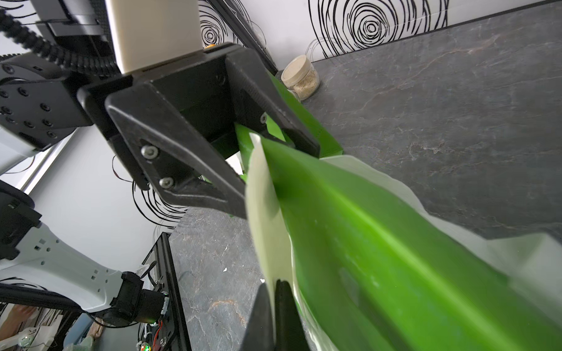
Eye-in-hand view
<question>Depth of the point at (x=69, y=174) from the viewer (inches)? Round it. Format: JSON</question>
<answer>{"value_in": 23}</answer>
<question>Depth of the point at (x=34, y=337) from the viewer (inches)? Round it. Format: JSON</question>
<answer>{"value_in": 36}</answer>
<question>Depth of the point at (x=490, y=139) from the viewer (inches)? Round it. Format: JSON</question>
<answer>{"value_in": 10}</answer>
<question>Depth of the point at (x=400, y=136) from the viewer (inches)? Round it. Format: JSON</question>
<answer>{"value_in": 13}</answer>
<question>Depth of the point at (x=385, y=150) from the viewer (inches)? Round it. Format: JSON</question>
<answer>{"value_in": 13}</answer>
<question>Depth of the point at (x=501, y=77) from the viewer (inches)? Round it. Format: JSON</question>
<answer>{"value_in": 11}</answer>
